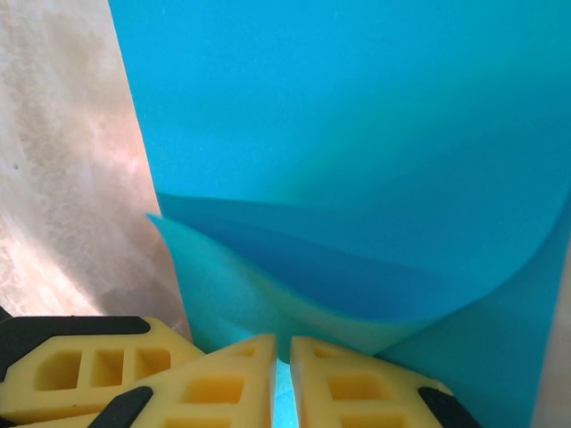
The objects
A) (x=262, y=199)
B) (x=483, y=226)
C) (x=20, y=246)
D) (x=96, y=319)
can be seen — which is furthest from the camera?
(x=20, y=246)

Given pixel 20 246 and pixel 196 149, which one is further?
pixel 20 246

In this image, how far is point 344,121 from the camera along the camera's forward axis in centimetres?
6.3

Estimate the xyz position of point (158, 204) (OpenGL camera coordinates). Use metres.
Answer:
(-0.039, 0.004, -0.107)

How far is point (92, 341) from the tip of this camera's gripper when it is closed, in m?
0.055

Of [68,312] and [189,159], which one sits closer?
[189,159]

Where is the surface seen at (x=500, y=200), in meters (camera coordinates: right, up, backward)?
(0.033, 0.003, -0.053)

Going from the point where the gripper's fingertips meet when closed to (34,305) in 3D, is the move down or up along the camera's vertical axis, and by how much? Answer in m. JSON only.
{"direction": "down", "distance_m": 0.023}

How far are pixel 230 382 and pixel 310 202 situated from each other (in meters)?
0.040

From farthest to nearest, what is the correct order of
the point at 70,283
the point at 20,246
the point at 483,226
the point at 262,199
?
the point at 20,246 → the point at 70,283 → the point at 262,199 → the point at 483,226

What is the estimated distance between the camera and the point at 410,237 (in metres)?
0.063

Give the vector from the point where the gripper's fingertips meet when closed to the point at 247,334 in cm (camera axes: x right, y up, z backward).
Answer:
(-1.2, 0.2, -0.7)

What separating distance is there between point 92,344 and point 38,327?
0.016 metres

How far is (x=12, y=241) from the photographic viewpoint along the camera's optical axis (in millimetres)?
210

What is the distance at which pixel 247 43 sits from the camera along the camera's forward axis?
7.0 cm

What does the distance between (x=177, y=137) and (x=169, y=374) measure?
5.7 cm

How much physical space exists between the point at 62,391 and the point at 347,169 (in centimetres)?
8.6

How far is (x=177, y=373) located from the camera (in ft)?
0.226

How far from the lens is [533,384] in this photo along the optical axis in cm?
6.0

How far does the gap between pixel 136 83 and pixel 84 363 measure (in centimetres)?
7.6

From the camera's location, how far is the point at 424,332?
2.64 inches

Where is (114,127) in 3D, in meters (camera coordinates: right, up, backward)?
(-0.053, 0.028, -0.108)

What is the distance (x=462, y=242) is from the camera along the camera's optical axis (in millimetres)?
58

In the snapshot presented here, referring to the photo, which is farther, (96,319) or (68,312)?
(68,312)

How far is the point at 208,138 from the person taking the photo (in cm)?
8.5

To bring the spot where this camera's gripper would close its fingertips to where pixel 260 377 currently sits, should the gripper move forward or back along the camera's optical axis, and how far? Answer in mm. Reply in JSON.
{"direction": "back", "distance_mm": 26}

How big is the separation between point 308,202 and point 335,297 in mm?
22
